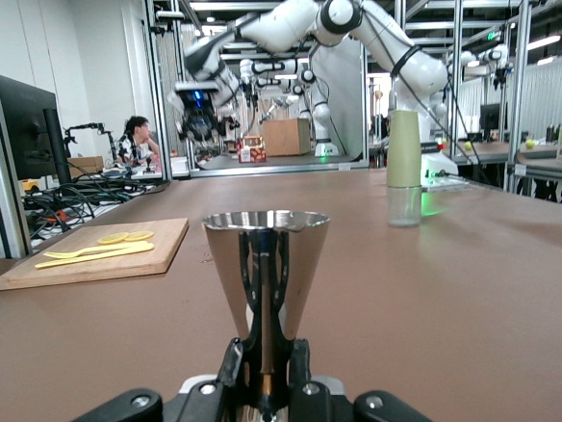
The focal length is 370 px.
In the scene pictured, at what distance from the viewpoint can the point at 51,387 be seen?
12.47 inches

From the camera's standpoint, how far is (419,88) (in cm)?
103.8

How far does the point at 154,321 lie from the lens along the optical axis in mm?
425

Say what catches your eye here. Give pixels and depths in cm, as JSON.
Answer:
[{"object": "metal cone-shaped cup", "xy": [266, 270], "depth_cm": 12.0}]

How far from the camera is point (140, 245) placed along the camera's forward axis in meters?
0.658

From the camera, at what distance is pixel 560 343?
1.072 feet

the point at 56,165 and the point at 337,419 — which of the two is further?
the point at 56,165

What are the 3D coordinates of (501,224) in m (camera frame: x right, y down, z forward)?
(0.447, 0.026, 0.737)

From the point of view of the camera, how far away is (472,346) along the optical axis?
0.333 metres

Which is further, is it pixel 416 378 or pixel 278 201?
pixel 278 201

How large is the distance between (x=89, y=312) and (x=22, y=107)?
1090 mm

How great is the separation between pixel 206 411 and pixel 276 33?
3.521ft

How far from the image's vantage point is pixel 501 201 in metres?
0.948

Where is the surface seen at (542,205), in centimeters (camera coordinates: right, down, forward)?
(62.6, -1.3, 86.8)

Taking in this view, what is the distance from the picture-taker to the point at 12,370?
0.347 metres

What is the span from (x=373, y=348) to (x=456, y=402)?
0.088 meters

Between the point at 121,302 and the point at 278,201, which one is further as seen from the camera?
the point at 278,201

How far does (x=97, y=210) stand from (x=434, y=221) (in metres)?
1.008
